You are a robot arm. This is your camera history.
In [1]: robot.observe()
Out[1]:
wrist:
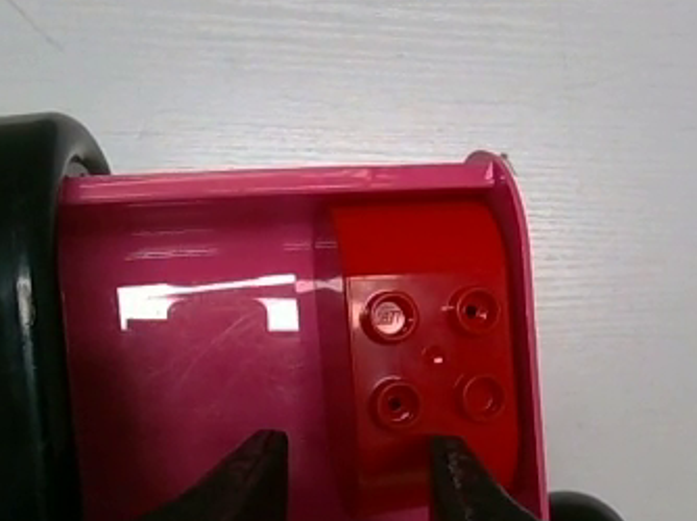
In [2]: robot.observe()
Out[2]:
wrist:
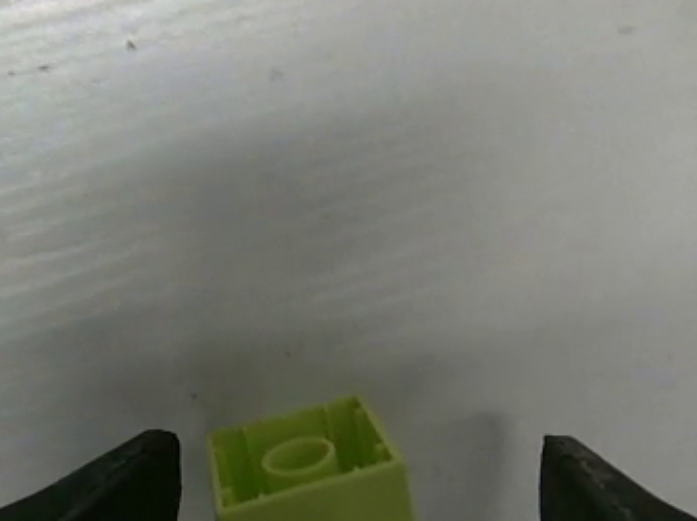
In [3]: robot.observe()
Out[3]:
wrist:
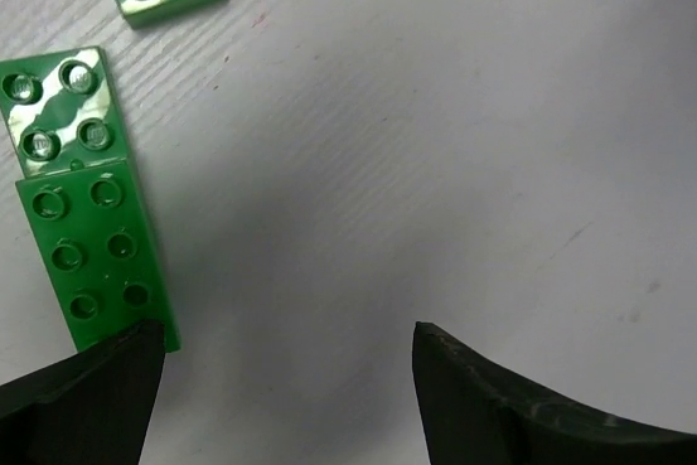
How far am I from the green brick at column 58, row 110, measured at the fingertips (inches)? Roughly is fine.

4 inches

